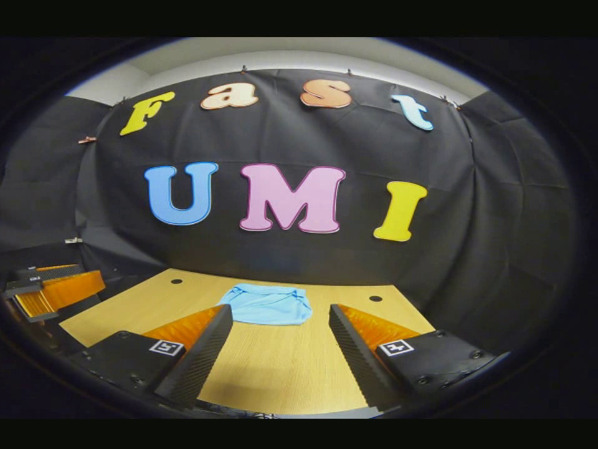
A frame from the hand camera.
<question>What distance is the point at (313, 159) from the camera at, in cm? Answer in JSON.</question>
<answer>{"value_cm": 67}</answer>
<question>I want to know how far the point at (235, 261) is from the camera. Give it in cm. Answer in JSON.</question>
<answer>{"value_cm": 80}</answer>
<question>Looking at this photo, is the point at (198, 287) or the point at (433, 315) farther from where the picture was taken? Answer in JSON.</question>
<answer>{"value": "point at (433, 315)"}</answer>
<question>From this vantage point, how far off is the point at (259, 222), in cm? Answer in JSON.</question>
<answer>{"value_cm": 74}</answer>
